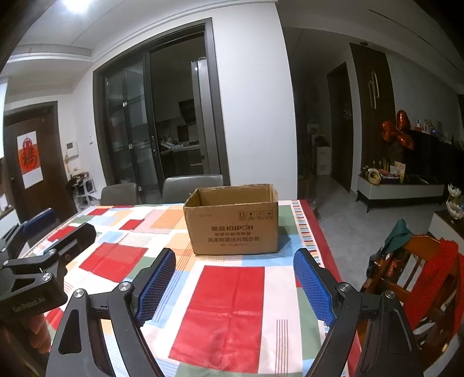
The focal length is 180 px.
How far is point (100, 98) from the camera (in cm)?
145.0
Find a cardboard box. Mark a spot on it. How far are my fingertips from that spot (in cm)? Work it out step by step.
Where the fingertips would meet: pixel (236, 249), depth ≈ 12.9 cm
Cardboard box: pixel (232, 220), depth ≈ 43.2 cm
Ahead = object depth - fingertip depth = 43.2 - 12.9 = 30.3 cm
Right of the fingertips ≈ -0.7 cm
Down from the fingertips ≈ 1.4 cm
Distance = √(ahead² + right² + down²) = √(30.3² + (-0.7)² + 1.4²) = 30.3 cm
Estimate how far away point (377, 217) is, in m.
1.701
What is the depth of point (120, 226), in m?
0.701
